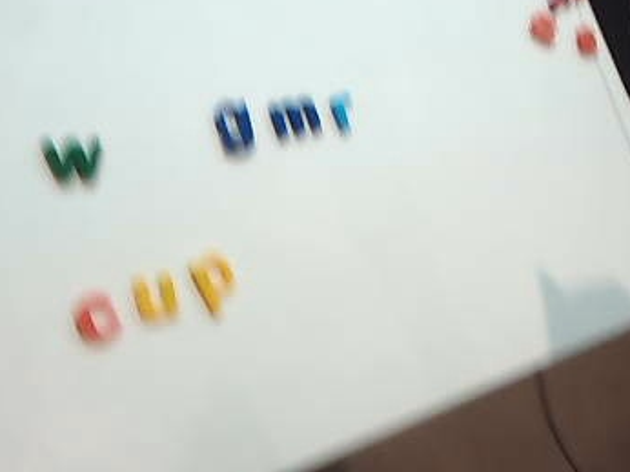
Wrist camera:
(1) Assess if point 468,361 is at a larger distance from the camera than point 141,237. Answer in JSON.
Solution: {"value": true}
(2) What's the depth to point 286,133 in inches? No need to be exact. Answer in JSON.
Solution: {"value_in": 21}
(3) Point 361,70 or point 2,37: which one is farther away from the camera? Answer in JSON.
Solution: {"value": "point 361,70"}
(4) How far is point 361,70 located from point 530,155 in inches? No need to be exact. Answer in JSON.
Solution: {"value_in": 6}
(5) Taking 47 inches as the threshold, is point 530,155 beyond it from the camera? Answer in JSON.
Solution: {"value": false}
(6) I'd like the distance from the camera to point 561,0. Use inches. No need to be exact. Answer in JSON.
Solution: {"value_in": 27}
